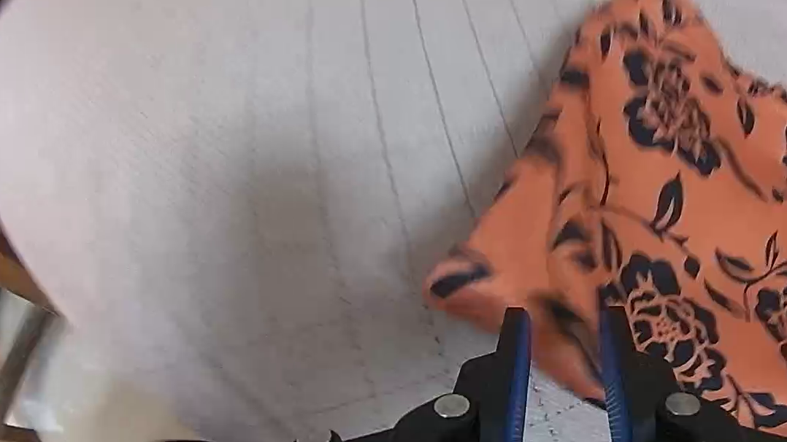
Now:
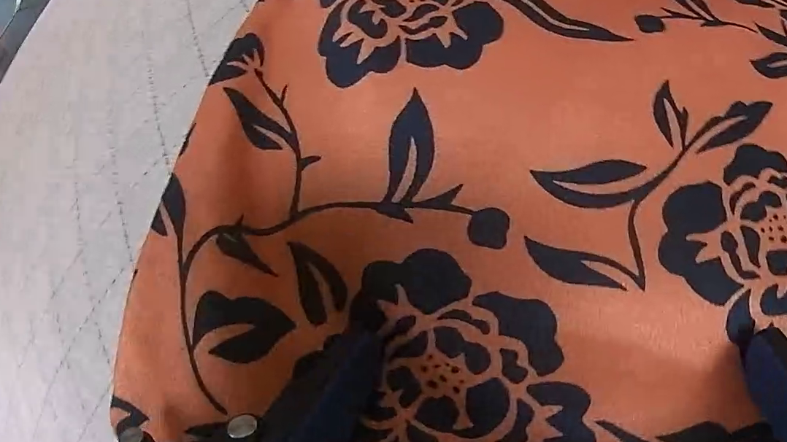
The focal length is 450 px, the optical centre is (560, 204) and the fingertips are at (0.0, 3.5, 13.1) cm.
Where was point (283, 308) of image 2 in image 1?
[594, 252]
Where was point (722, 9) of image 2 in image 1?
out of view
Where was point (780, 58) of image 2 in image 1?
out of view
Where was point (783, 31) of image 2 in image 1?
out of view
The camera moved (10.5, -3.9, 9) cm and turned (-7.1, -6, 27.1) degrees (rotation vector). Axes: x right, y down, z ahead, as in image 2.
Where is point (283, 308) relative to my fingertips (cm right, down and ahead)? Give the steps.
In image 1: (594, 252)
Lens distortion: too large to triangulate
Depth by eye ≈ 9.6 cm
Right of the camera ≈ -7.0 cm
Down from the camera ≈ 2.6 cm
Offset = (right, down, depth) − fingertips = (-7.0, 2.6, 9.6) − (0.0, 3.5, 13.1) = (-7.0, -0.9, -3.5) cm
Would closing now pinch that exact spot? no
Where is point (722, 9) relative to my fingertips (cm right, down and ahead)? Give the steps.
In image 1: out of view, so can't triangulate
Depth by eye ≈ 15.9 cm
Right of the camera ≈ 6.4 cm
Down from the camera ≈ -7.8 cm
Offset = (right, down, depth) − fingertips = (6.4, -7.8, 15.9) − (0.0, 3.5, 13.1) = (6.4, -11.3, 2.8) cm
Would closing now pinch that exact spot? no
